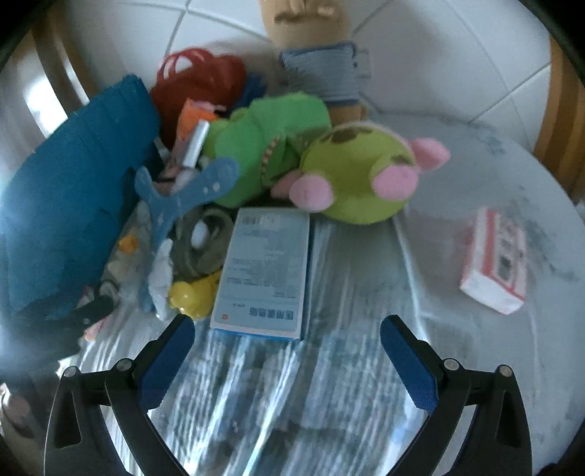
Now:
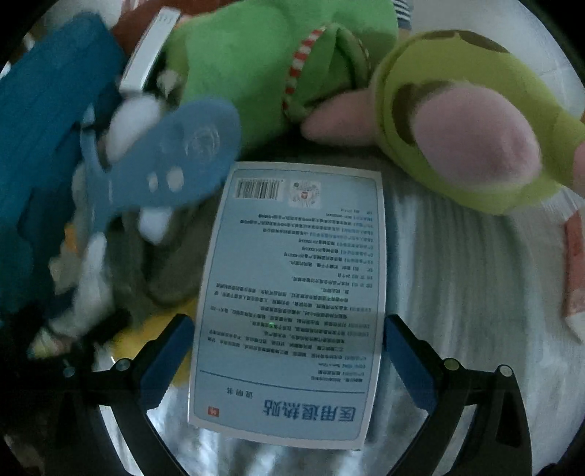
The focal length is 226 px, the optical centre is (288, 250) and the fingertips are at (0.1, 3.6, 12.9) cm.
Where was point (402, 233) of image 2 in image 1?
[317, 239]
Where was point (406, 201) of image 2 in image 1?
[323, 224]
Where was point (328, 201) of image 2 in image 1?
[282, 224]
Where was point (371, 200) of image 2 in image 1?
[302, 224]
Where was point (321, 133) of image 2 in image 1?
[279, 194]
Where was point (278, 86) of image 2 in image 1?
[257, 171]
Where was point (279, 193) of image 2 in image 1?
[260, 221]
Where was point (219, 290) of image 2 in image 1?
[233, 261]
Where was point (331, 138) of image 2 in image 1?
[283, 195]
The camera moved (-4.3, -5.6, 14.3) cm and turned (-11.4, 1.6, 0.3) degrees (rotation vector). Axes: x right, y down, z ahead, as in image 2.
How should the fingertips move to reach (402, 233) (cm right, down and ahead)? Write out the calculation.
In image 1: (317, 239)
Lens distortion: too large to triangulate
Depth by eye ≈ 13.7 cm
Right of the camera ≈ 7.7 cm
Down from the camera ≈ -1.2 cm
From the fingertips = (right, down, depth) - fingertips = (7.7, -1.2, 13.7) - (0.1, 3.6, 12.9) = (7.6, -4.8, 0.8) cm
Between the fingers? no
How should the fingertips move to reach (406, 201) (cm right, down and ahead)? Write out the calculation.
In image 1: (323, 224)
Lens distortion: too large to triangulate
Depth by eye ≈ 14.5 cm
Right of the camera ≈ 8.6 cm
Down from the camera ≈ -3.6 cm
From the fingertips = (right, down, depth) - fingertips = (8.6, -3.6, 14.5) - (0.1, 3.6, 12.9) = (8.5, -7.2, 1.6) cm
Between the fingers? no
